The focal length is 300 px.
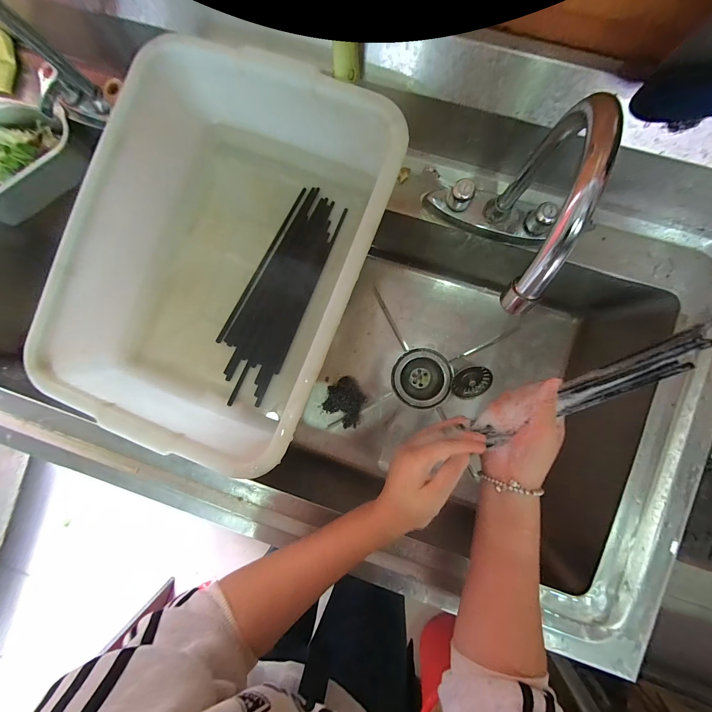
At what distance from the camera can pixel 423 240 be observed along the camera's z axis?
54.7cm

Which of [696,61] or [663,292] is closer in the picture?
[696,61]

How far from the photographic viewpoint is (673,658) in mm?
1158

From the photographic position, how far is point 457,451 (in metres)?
0.310

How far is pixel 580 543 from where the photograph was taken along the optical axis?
39.7cm

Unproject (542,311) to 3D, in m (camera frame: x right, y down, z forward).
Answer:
(0.345, -0.083, 0.554)

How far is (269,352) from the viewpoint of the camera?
0.395 meters

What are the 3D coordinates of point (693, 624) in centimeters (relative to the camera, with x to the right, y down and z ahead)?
(129.4, 103.1, 114.7)

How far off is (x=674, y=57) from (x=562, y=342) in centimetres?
40.5

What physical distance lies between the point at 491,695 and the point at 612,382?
30.0 centimetres

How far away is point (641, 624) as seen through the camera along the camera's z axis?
14.04 inches

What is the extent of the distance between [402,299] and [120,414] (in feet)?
1.519

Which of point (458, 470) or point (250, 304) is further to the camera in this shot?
point (250, 304)

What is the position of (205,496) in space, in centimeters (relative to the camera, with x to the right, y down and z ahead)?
(-20.4, 19.1, 40.4)

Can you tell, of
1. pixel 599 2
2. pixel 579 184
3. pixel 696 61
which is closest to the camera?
pixel 579 184

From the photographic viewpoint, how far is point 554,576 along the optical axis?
0.409 meters

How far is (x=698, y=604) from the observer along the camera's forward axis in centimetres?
114.6

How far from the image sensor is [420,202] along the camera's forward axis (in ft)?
1.299

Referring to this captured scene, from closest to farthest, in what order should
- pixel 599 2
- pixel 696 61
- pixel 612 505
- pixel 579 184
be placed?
pixel 579 184, pixel 696 61, pixel 599 2, pixel 612 505

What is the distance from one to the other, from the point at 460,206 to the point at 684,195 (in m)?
0.248

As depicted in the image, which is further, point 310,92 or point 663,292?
point 663,292

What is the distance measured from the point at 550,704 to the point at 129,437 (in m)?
0.446

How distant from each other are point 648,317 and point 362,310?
0.427 m
